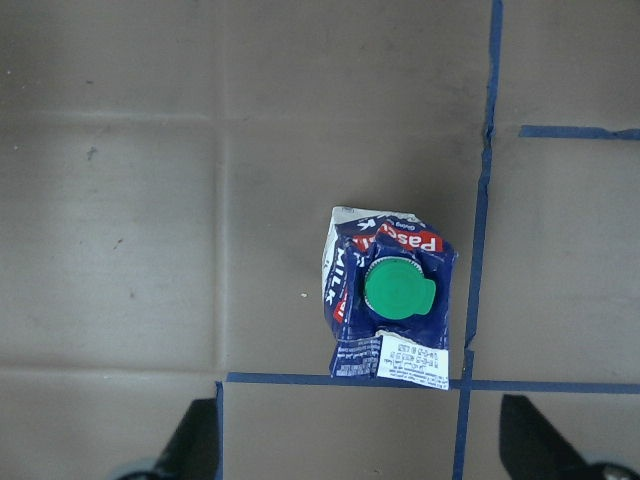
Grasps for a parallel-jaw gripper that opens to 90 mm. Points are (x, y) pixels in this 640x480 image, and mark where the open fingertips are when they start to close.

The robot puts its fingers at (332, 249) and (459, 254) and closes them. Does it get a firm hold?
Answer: Yes

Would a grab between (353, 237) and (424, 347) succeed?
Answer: No

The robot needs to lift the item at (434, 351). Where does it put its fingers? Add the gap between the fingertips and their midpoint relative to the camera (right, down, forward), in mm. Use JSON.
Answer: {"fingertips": [[322, 289], [457, 297]], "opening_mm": 76, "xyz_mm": [38, 29, 261]}

